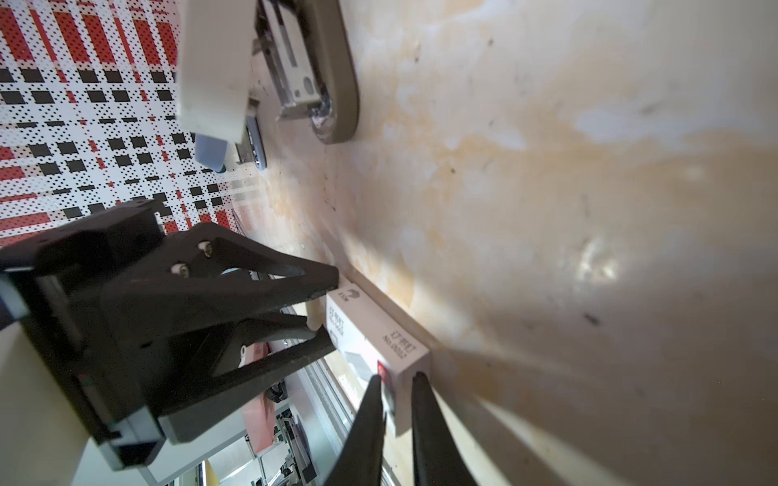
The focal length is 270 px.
**Question:** To come at the light-blue stapler seen at 211,152 from its side facing away from the gripper, should you approach it from its left or right, in the camera's view?
**Answer:** Left

**Question:** With only the camera's flash lighting them and equally reflective surfaces, which should I tell someone will look brighter, the grey-beige stapler seen at 321,84 or the light-blue stapler seen at 211,152?
**Answer:** The grey-beige stapler

